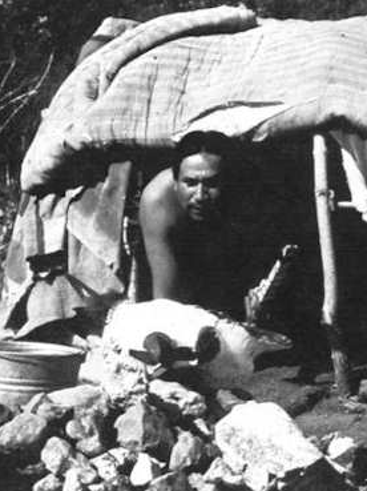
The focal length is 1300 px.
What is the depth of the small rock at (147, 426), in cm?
418.0
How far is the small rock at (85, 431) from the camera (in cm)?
416.8
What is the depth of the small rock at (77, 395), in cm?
444.9
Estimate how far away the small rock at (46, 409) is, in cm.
421.1
